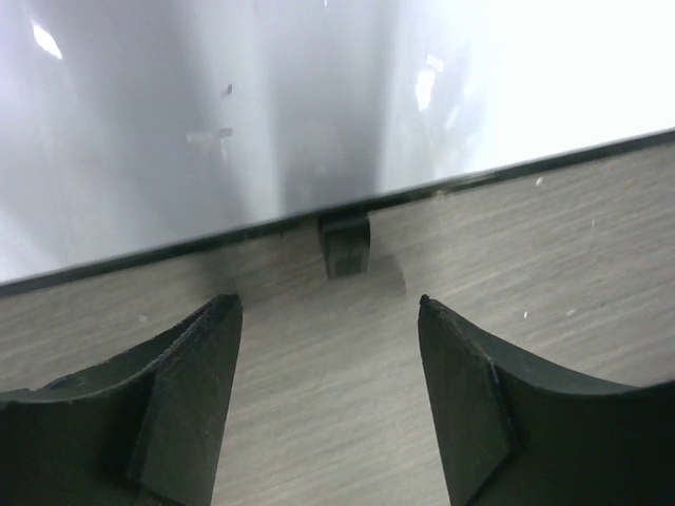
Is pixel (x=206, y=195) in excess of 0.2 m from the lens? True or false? False
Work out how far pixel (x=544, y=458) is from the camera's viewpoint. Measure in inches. It's roughly 2.5 in from the lens.
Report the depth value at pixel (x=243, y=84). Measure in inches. Somewhere near 5.0 in.
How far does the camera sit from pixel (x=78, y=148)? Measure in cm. 12.6 cm.
